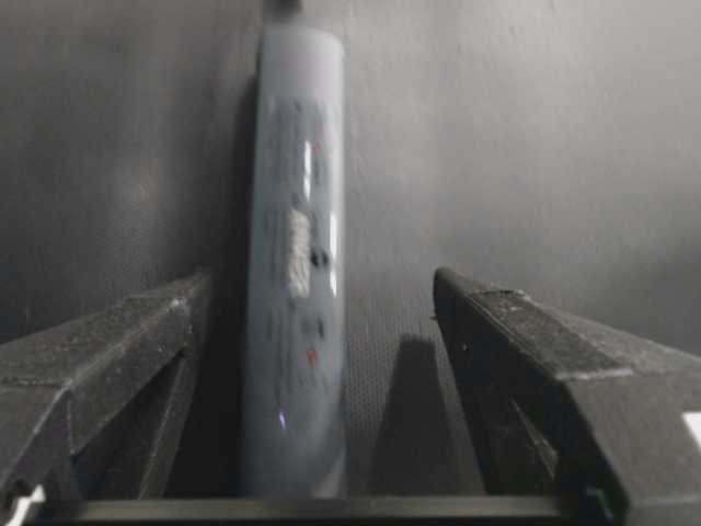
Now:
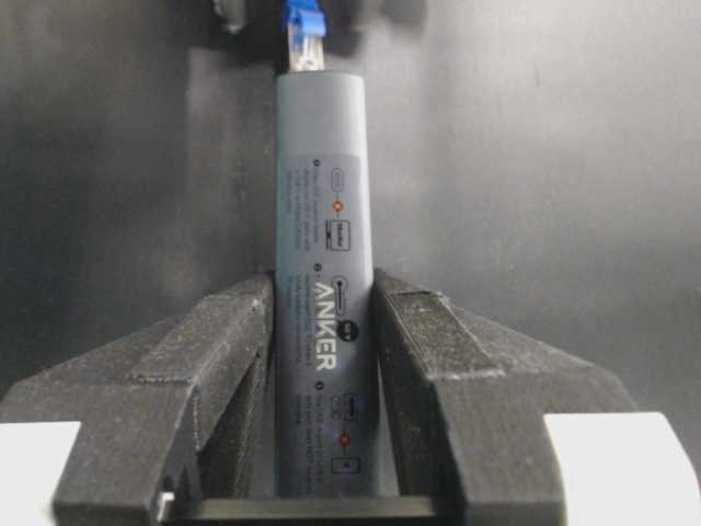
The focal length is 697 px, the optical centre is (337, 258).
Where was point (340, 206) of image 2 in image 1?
moved
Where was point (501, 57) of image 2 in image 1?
out of view
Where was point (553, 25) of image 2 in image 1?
out of view
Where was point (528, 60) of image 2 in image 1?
out of view
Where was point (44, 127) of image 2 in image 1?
out of view
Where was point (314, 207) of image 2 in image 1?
moved
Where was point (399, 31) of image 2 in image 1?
out of view
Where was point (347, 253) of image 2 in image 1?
moved
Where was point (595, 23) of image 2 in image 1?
out of view
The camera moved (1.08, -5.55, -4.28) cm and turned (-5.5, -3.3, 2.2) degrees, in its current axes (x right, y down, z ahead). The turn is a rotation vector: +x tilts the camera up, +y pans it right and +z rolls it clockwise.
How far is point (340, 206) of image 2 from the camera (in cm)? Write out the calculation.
In image 1: it moved, so can't triangulate
Depth ≈ 14.9 cm
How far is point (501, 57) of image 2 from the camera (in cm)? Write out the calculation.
In image 1: out of view, so can't triangulate
Depth ≈ 23.4 cm
